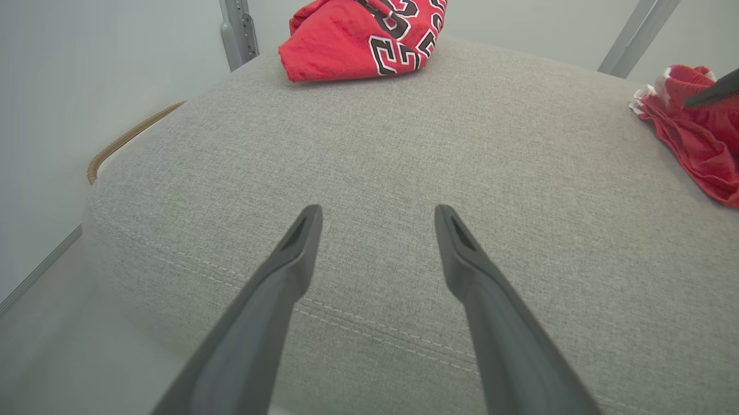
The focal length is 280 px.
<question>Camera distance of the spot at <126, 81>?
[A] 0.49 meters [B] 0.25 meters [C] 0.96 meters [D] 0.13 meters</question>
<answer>[A] 0.49 meters</answer>
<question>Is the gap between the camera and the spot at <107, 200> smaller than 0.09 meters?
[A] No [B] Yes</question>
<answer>[A] No</answer>
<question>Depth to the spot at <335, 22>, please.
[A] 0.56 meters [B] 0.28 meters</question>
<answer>[B] 0.28 meters</answer>
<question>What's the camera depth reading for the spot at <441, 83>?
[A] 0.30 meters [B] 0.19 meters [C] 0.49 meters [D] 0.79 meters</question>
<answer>[A] 0.30 meters</answer>
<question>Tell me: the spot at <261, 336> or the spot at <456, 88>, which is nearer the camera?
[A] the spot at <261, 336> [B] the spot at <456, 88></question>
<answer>[A] the spot at <261, 336></answer>
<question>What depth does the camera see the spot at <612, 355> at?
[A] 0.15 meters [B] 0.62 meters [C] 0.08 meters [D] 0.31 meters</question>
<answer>[A] 0.15 meters</answer>
